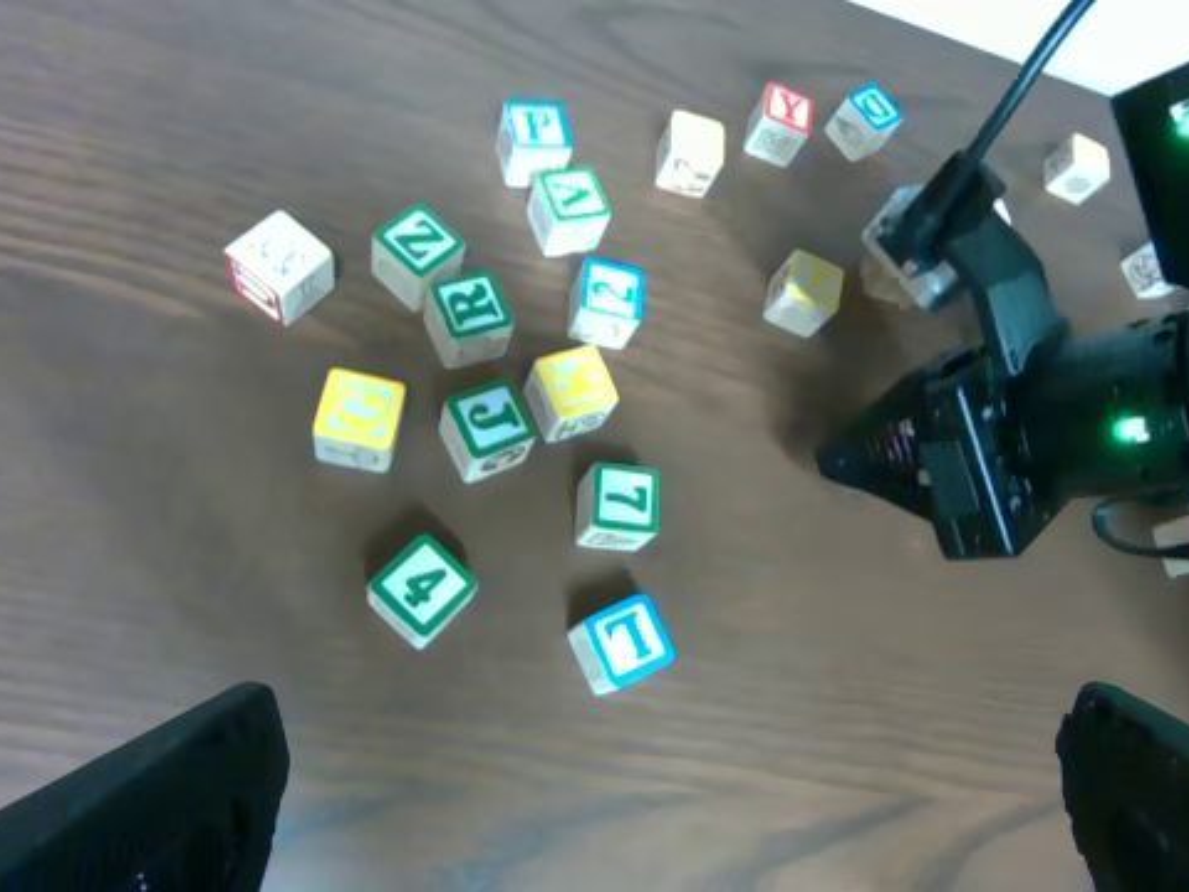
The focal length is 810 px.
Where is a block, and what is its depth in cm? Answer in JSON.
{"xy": [278, 258], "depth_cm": 33.4}
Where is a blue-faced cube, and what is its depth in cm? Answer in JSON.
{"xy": [608, 286], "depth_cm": 38.3}
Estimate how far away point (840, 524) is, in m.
0.416
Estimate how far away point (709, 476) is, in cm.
40.0
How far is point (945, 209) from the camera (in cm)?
27.0
